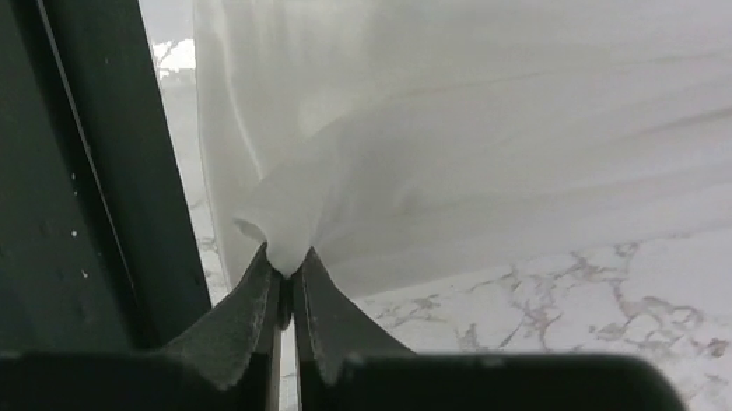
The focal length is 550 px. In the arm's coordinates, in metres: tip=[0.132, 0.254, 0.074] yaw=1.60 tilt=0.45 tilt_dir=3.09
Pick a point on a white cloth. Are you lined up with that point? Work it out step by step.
White cloth: pixel (472, 46)
Where the gripper would land: (281, 170)
Error right in the picture ≈ 0.066 m
Error up in the picture ≈ 0.045 m
Picture right, in the arm's axes = (cos(yaw), sin(yaw)) = (cos(1.60), sin(1.60)) = (-0.029, 1.000)
Picture up, in the arm's axes = (-sin(yaw), cos(yaw)) = (-1.000, -0.029)
Move = error right × picture right + error up × picture up = 0.066 × (-0.029, 1.000) + 0.045 × (-1.000, -0.029) = (-0.047, 0.065) m
Goal = tip + move = (0.132, 0.254) + (-0.047, 0.065) = (0.085, 0.319) m
Length of the move = √((-0.047)² + 0.065²) = 0.080 m
Lined up (within 0.02 m)? 0.080 ≥ 0.02, so no
